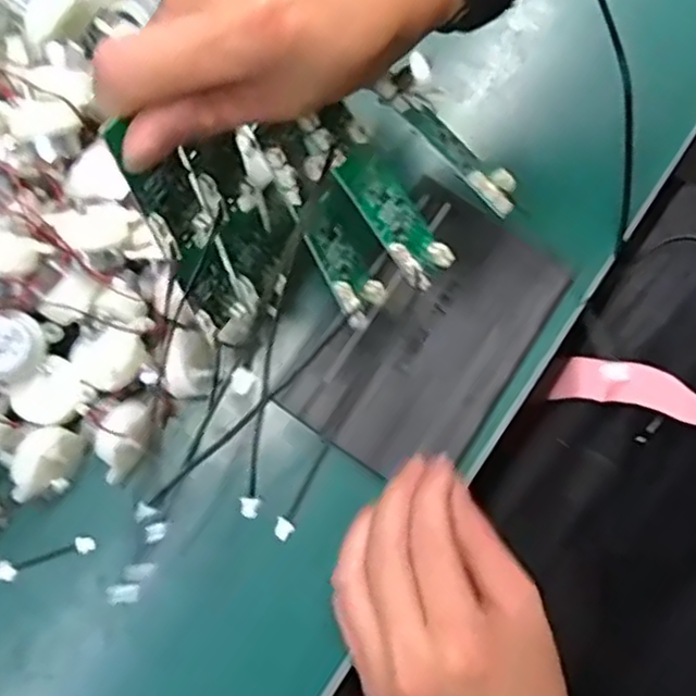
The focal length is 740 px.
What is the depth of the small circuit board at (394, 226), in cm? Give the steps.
Edges: (348, 157), (436, 275)
Physical span ≈ 6.4 cm
Apparent span = √((436 − 348)² + (275 − 157)²) = 147 px
Distance = focal length × physical span ÷ apparent span = 740 × 6.4 ÷ 147 = 32.2 cm
